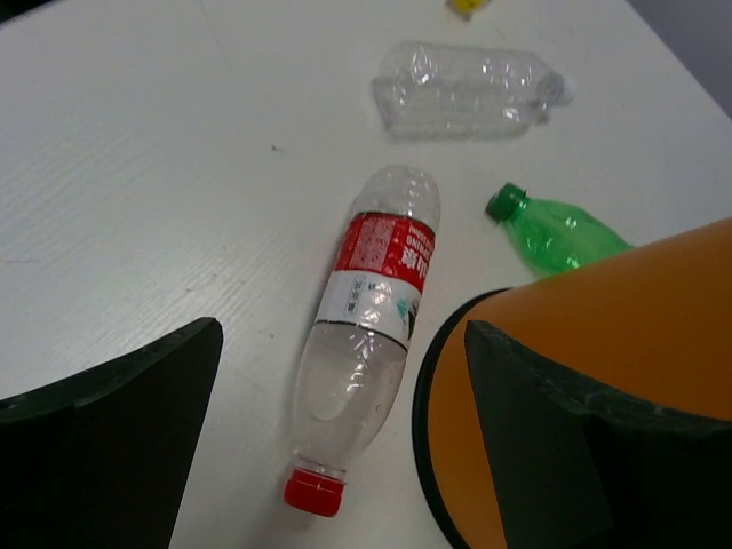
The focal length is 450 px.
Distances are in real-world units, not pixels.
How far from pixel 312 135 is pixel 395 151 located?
0.074m

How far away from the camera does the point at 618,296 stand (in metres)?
0.217

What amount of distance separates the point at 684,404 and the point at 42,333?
31.0 cm

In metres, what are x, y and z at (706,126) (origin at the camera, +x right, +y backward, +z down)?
(0.492, -0.627, -0.215)

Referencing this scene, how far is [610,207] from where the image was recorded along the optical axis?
486mm

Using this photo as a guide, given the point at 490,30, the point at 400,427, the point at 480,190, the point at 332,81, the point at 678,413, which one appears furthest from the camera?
the point at 490,30

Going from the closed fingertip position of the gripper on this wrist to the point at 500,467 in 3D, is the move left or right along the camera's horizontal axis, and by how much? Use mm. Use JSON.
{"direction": "right", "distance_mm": 42}

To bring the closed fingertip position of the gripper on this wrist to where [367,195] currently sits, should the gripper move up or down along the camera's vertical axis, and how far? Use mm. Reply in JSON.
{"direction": "up", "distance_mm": 75}

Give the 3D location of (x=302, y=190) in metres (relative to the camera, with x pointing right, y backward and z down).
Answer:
(-0.041, -0.338, -0.066)

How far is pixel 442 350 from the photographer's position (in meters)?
0.334

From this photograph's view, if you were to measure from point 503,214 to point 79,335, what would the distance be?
0.336m

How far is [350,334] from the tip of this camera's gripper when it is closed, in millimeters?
115

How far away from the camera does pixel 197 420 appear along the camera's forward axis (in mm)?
130

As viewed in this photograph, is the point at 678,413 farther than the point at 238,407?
No

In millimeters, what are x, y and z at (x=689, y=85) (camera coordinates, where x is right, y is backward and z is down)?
(478, -639, -279)

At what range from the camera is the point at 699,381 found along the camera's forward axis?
16.7cm

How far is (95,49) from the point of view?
0.990 ft

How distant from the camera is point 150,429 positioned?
0.102 m

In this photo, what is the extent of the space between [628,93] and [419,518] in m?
0.565

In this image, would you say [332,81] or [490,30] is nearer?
[332,81]

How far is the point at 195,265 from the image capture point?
0.291 meters

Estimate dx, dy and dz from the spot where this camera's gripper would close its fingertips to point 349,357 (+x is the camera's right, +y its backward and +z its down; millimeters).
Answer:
(1, -112, 29)

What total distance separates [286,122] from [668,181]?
0.482m

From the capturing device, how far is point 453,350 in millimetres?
319

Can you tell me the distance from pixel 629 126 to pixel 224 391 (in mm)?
559

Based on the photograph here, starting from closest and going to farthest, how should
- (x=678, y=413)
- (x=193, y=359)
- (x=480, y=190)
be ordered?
(x=678, y=413), (x=193, y=359), (x=480, y=190)

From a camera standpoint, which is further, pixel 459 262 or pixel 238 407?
pixel 459 262
